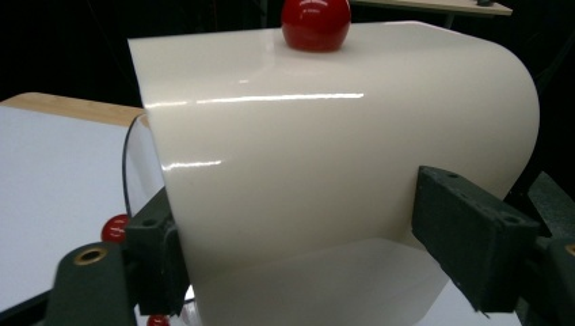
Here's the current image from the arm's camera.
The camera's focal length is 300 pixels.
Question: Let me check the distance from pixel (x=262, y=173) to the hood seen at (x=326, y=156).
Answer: It comes to 0.7in.

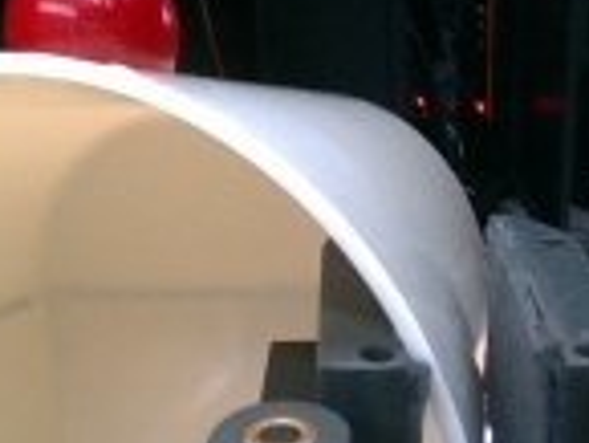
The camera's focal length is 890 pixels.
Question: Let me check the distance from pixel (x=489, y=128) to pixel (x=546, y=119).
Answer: It comes to 6.6in.

